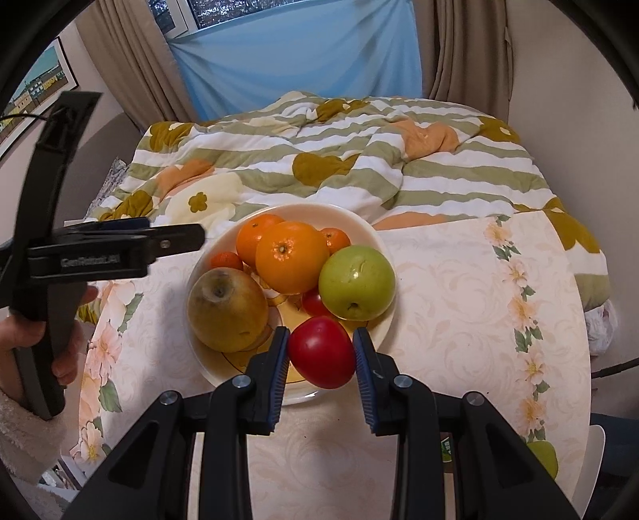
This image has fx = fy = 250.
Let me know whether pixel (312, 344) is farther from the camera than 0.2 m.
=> no
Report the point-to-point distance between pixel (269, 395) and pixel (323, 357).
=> roughly 0.035 m
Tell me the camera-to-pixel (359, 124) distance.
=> The depth is 0.740 m.
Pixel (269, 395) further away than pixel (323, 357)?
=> no
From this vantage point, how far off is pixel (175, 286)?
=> About 0.279 m.
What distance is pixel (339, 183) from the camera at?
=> I'd say 0.506 m.
